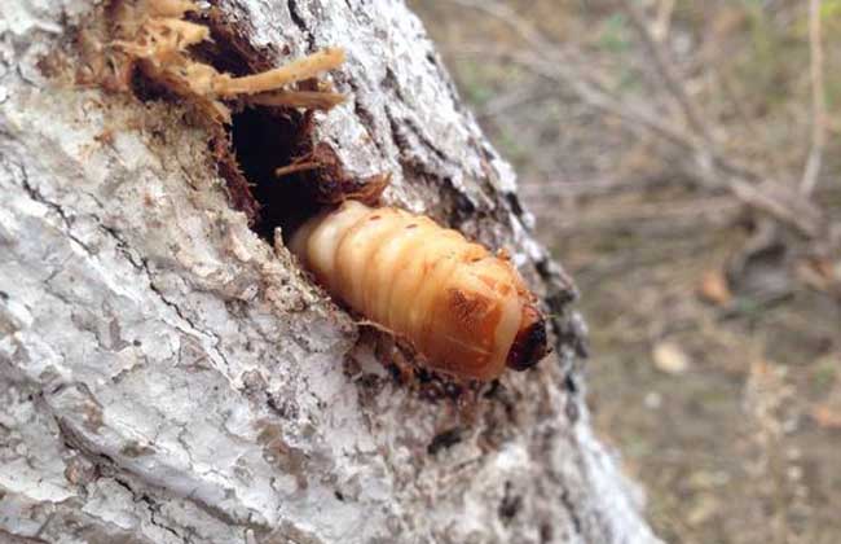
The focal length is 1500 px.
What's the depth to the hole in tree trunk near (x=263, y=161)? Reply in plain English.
It's 18.4 centimeters away.
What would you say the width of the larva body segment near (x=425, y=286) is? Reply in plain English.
My estimate is 1.3 centimeters.
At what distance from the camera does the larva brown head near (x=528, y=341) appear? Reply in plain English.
The camera is 18.0 centimeters from the larva brown head near (x=528, y=341).
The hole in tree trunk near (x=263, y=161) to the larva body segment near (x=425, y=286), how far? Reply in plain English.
Close to 2.7 centimeters.
